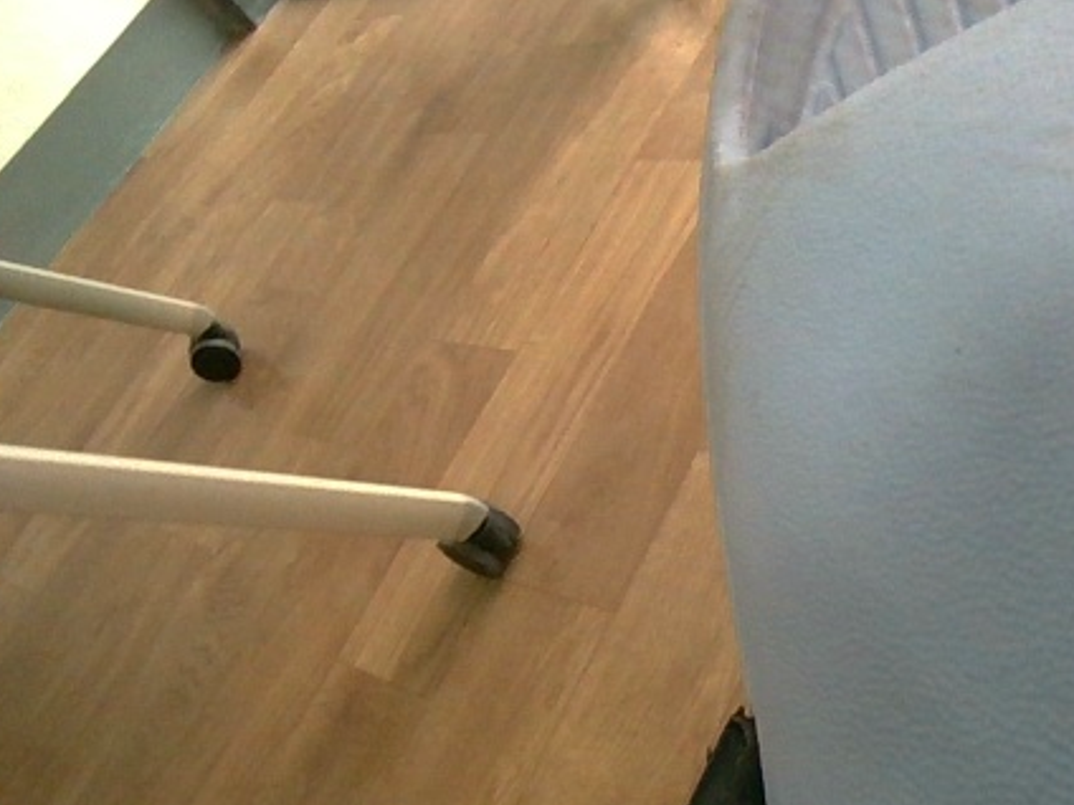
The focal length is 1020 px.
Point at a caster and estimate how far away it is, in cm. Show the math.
Position in the image: (485, 553)
Edge pixels: (464, 565), (511, 519)
Size in the image = √((511 − 464)² + (565 − 519)²) = 66 px
Real size ≈ 4.7 cm
Distance from the camera = focal length × real size ÷ size in the image = 1020 × 4.7 ÷ 66 = 72.6 cm
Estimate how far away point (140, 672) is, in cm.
91.7
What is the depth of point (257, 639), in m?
0.866
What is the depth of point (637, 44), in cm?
108.9
